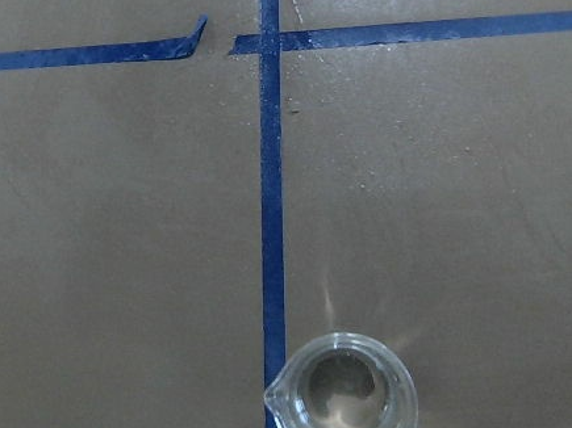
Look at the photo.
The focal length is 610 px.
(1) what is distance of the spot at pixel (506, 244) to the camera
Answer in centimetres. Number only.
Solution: 28.7
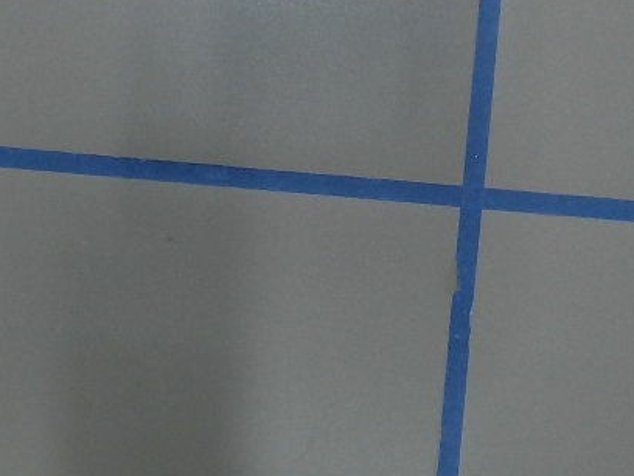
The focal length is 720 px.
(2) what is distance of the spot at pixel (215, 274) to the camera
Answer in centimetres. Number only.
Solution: 34.3
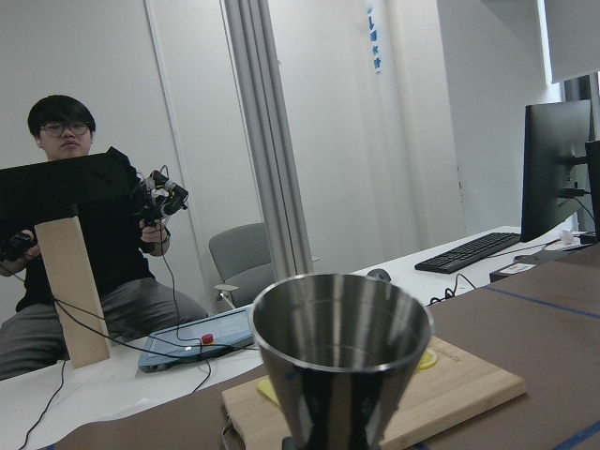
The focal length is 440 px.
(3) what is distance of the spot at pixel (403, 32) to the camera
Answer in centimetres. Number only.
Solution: 251.4
